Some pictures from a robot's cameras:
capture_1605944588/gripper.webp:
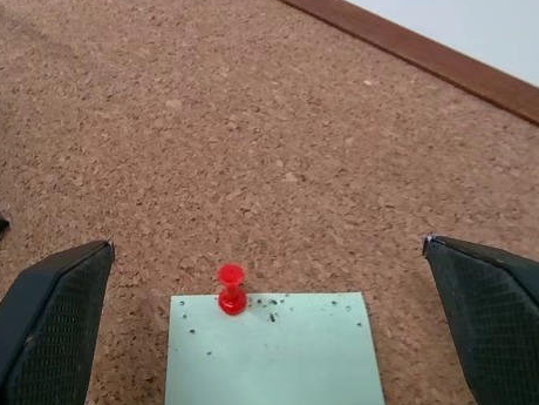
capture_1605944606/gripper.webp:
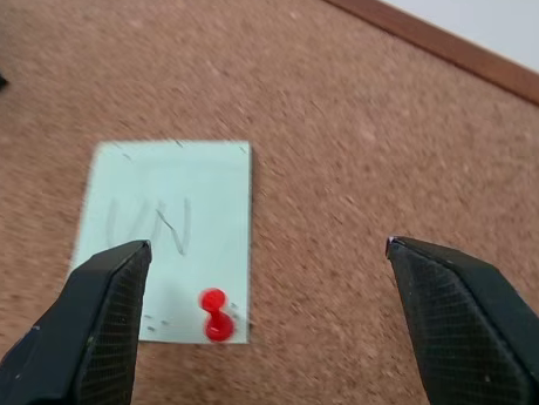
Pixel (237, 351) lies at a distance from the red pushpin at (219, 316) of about 0.01 m.
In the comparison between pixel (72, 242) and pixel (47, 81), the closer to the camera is pixel (72, 242).
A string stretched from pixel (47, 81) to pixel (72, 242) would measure 0.08 m.
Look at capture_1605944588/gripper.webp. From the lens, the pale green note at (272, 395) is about 0.11 m away.
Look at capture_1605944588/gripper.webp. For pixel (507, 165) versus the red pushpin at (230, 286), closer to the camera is the red pushpin at (230, 286).
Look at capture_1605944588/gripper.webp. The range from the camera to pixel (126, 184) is 0.14 m.
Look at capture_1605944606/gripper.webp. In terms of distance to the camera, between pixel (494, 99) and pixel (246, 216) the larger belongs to pixel (494, 99).
